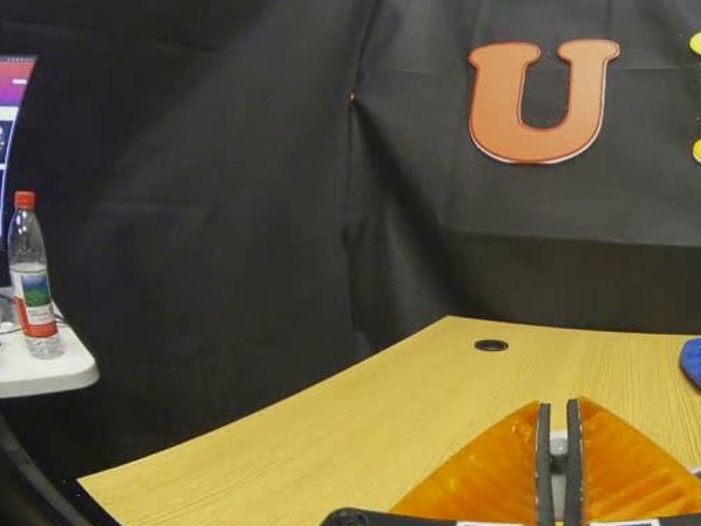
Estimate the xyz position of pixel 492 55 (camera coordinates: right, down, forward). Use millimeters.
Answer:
(255, -480, 770)

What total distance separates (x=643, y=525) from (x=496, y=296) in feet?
2.464

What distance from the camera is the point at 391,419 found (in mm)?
420

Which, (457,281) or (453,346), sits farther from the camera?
(457,281)

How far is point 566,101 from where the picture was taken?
0.668 meters

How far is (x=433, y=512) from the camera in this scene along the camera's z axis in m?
0.086

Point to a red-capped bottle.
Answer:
(33, 274)

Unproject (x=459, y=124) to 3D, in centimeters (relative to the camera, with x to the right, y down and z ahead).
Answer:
(20.1, -30.9, 80.7)

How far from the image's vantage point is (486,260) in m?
0.774

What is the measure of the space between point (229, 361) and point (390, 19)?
897 millimetres

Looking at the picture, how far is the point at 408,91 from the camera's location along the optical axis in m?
0.860

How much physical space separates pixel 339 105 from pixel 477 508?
0.938m

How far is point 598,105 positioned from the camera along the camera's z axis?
2.061 feet

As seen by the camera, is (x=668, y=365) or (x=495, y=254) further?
(x=495, y=254)

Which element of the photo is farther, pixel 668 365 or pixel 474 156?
pixel 474 156

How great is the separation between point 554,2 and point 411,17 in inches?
13.22

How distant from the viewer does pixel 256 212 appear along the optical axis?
0.842 m

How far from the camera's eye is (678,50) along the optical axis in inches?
20.43
